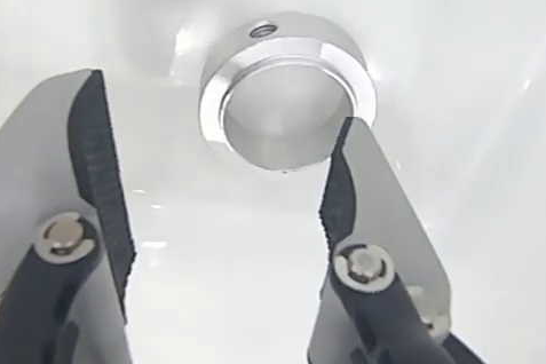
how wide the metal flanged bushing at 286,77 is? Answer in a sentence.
The true width of the metal flanged bushing at 286,77 is 0.048 meters.
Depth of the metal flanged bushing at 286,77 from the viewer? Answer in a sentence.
Seen from the camera, the metal flanged bushing at 286,77 lies at a depth of 0.157 meters.
